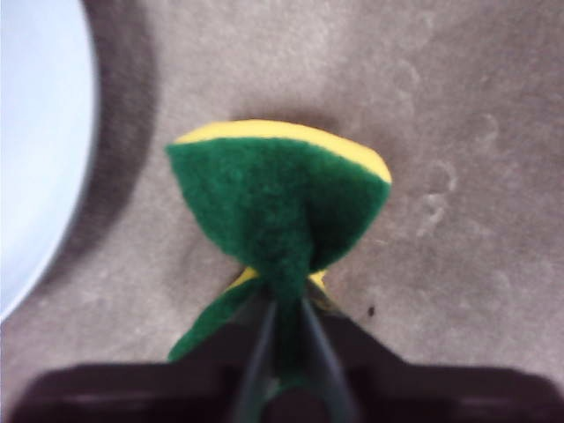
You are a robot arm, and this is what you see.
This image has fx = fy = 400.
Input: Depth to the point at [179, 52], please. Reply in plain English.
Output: The depth at the point at [179, 52] is 14.8 cm.
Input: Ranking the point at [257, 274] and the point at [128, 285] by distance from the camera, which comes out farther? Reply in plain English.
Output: Given the point at [257, 274] and the point at [128, 285], the farther one from the lens is the point at [128, 285].
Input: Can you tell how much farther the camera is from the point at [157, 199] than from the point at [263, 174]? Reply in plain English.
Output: The camera's distance to the point at [157, 199] is greater than its distance to the point at [263, 174] by 3.6 cm.
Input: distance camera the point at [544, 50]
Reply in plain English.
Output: The range from the camera to the point at [544, 50] is 14.2 cm.
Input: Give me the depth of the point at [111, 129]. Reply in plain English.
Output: The point at [111, 129] has a depth from the camera of 15.1 cm.
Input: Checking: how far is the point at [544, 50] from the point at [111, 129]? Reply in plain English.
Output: The actual distance between the point at [544, 50] and the point at [111, 129] is close to 16.1 cm.
